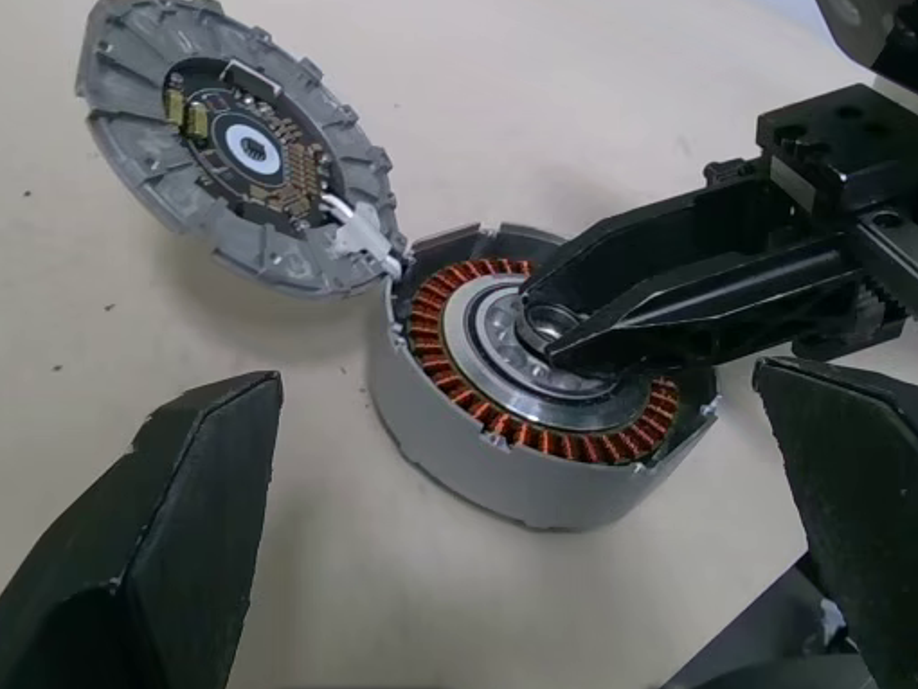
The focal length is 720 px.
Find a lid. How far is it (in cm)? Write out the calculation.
Pixel: (224, 132)
Opposite edges: (85, 39), (401, 253)
Size in pixels = √((401 − 85)² + (253 − 39)²) = 382 px
Real size ≈ 8.2 cm
Depth = focal length × real size ÷ size in pixels = 720 × 8.2 ÷ 382 = 15.5 cm
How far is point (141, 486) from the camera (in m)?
0.069
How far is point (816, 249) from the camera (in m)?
0.159
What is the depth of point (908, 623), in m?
0.072
